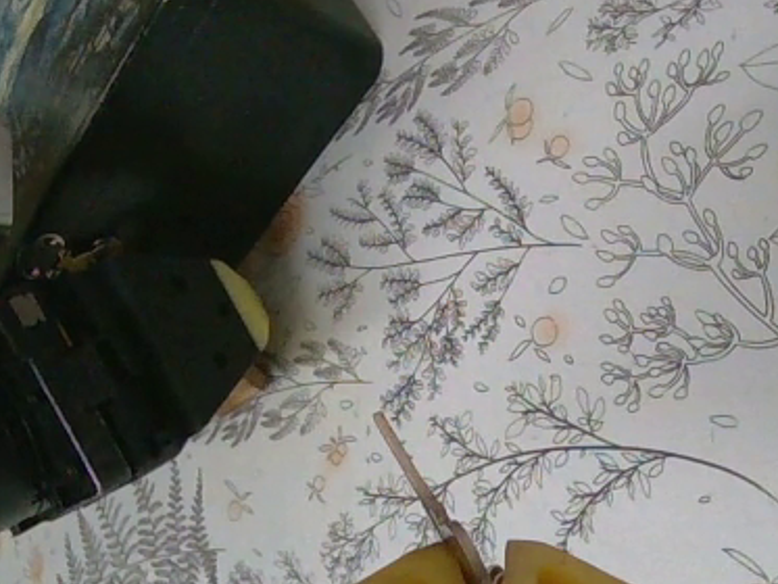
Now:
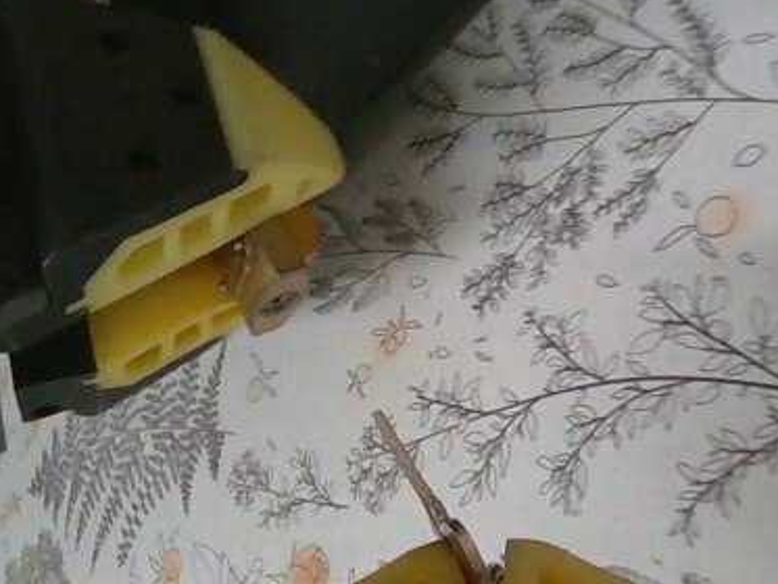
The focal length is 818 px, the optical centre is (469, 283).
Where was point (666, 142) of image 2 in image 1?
[502, 280]
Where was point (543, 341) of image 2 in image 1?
[446, 437]
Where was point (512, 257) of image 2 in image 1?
[412, 377]
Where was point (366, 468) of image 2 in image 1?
[336, 556]
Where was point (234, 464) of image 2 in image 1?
[229, 574]
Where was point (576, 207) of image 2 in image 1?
[450, 334]
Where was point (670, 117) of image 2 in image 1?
[502, 261]
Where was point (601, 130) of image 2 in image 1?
[457, 274]
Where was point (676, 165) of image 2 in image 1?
[512, 296]
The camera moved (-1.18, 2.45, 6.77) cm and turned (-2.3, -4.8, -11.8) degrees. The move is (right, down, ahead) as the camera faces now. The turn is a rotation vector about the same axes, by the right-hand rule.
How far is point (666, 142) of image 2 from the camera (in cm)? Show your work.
In image 1: (502, 280)
Lens distortion: small
With the camera's turn undone = (502, 280) rotated by (2.3, 4.8, 11.8) degrees = (574, 261)
Shift in y = 261 − 142 = 119 px
Pixels from centre = 261 − 283 = -22 px
Depth = (focal length × move down − pixels from centre × move ahead) ÷ shift = (818 × 2.45 − (-22) × 6.77) ÷ 119 = (2004.1 − (-148.94)) ÷ 119 = 2153.04 ÷ 119 = 18.1 cm
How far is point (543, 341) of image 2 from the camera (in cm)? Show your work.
In image 1: (446, 437)
Lens distortion: small
With the camera's turn undone = (446, 437) rotated by (2.3, 4.8, 11.8) degrees = (487, 403)
Shift in y = 403 − 341 = 62 px
Pixels from centre = 403 − 283 = 120 px
Depth = (focal length × move down − pixels from centre × move ahead) ÷ shift = (818 × 2.45 − 120 × 6.77) ÷ 62 = (2004.1 − 812.4) ÷ 62 = 1191.7 ÷ 62 = 19.2 cm
